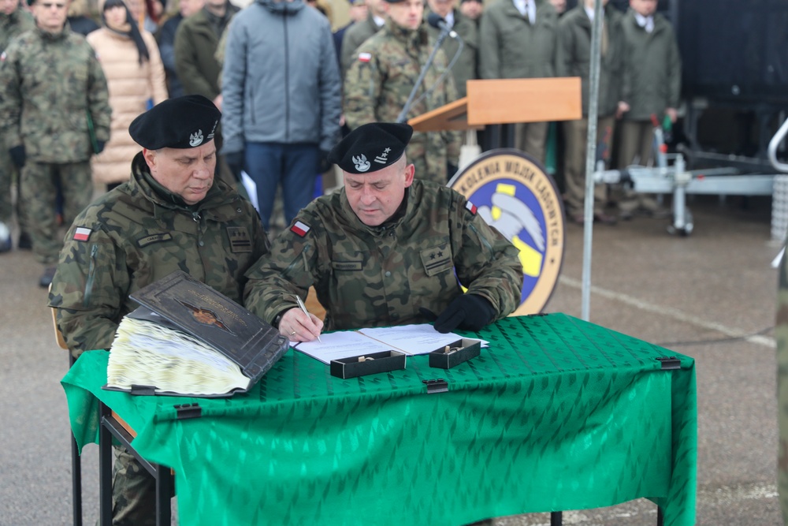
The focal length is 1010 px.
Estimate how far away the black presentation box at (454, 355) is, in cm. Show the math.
Edges: (428, 364), (480, 341)
Physical size across the view ~ 14.6 cm
Size in pixels = sqrt((480 - 428)**2 + (364 - 341)**2) = 57 px
Depth = focal length * physical size / size in pixels = 1010 * 14.6 / 57 = 258.7 cm
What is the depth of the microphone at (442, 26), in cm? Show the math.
Edges: (428, 13), (456, 38)
Physical size across the view ~ 19.1 cm
Size in pixels = sqrt((456 - 428)**2 + (38 - 13)**2) = 38 px
Depth = focal length * physical size / size in pixels = 1010 * 19.1 / 38 = 507.7 cm
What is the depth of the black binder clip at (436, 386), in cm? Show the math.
Edges: (423, 383), (447, 382)
Physical size across the view ~ 5.8 cm
Size in pixels = sqrt((447 - 423)**2 + (383 - 382)**2) = 24 px
Depth = focal length * physical size / size in pixels = 1010 * 5.8 / 24 = 244.1 cm
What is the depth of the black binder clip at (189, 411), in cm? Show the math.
Edges: (176, 412), (201, 409)
Physical size across the view ~ 5.5 cm
Size in pixels = sqrt((201 - 176)**2 + (412 - 409)**2) = 25 px
Depth = focal length * physical size / size in pixels = 1010 * 5.5 / 25 = 222.2 cm
